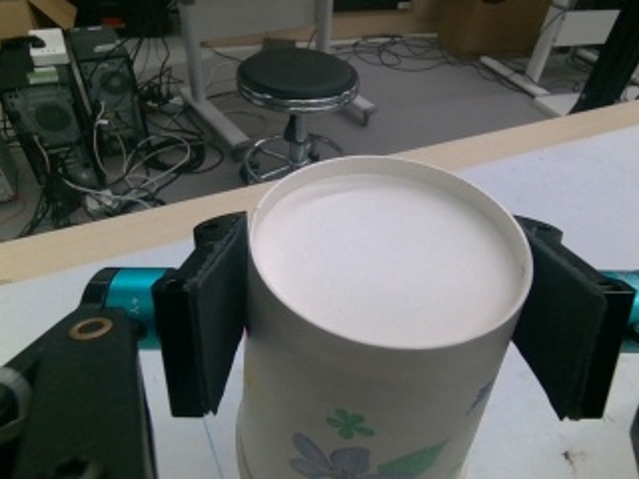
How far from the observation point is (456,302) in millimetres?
80

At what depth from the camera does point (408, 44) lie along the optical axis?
8.484 feet

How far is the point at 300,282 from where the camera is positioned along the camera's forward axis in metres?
0.082

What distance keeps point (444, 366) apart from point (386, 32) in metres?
2.956

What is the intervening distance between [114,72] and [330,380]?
5.049ft

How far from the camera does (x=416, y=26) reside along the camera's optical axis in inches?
107.30

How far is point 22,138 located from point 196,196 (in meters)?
0.479

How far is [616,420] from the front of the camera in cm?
24.7

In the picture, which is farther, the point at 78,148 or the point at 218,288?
the point at 78,148

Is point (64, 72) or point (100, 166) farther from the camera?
point (100, 166)

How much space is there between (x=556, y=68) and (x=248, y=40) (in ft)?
5.715

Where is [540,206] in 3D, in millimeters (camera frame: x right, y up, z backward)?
(205, 31, -395)

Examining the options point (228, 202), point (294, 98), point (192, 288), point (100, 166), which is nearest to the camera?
point (192, 288)

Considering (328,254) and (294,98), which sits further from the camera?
(294,98)

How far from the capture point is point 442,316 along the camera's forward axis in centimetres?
7.8

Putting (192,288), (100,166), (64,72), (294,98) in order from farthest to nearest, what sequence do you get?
(100,166) → (64,72) → (294,98) → (192,288)

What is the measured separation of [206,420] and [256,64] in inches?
42.19

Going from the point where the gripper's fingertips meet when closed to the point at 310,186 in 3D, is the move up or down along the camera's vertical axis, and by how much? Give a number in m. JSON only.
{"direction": "up", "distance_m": 0.020}

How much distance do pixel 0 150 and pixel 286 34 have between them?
1510mm

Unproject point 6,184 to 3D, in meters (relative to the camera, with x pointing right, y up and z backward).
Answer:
(-0.925, 0.163, -1.306)

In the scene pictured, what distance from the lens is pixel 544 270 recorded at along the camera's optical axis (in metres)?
0.085

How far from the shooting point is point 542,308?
84mm

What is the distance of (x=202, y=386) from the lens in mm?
77

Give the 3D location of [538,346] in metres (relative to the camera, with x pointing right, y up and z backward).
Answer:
(0.044, -0.022, -0.086)

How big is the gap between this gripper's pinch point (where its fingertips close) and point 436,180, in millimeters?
28

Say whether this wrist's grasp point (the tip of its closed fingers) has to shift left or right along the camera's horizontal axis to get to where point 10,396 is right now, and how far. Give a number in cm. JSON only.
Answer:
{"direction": "left", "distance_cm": 5.7}

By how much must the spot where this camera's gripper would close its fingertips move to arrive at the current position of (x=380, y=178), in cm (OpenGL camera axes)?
(0.3, 2.3, -0.1)
